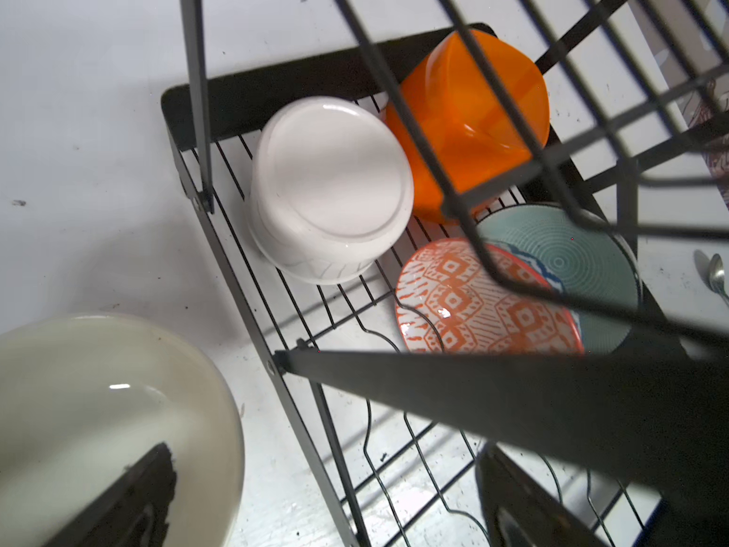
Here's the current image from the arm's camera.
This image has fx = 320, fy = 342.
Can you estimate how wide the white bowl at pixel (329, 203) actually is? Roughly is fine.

About 4 inches.

